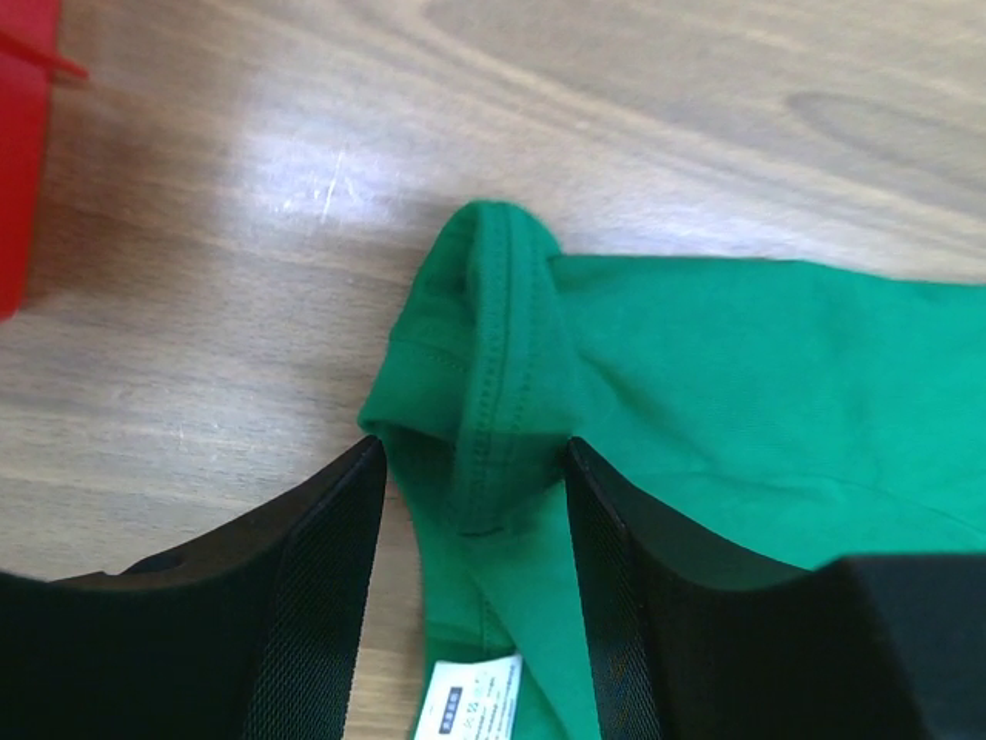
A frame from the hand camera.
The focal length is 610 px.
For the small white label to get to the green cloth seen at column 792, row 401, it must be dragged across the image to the right.
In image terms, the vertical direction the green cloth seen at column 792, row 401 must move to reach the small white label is down.
